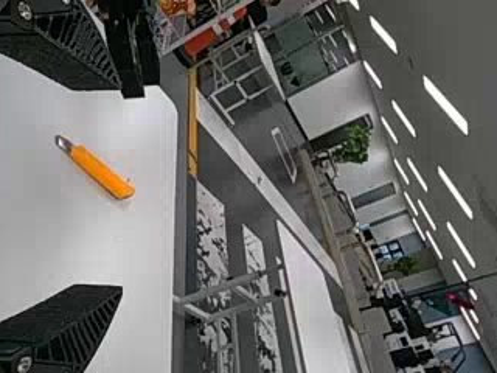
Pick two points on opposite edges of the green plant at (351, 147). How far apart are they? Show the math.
Physical span ≈ 80.6 cm
Edges: (351, 126), (351, 160)
Span in the image = 160 − 126 = 34 px
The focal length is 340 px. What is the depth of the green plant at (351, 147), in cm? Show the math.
Depth = focal length × physical span ÷ span in the image = 340 × 80.6 ÷ 34 = 806.0 cm
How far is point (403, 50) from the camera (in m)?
5.720
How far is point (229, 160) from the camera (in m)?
3.468
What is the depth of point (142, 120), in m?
0.765
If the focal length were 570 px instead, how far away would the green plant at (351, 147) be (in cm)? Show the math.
Depth = focal length × physical span ÷ span in the image = 570 × 80.6 ÷ 34 = 1351.2 cm
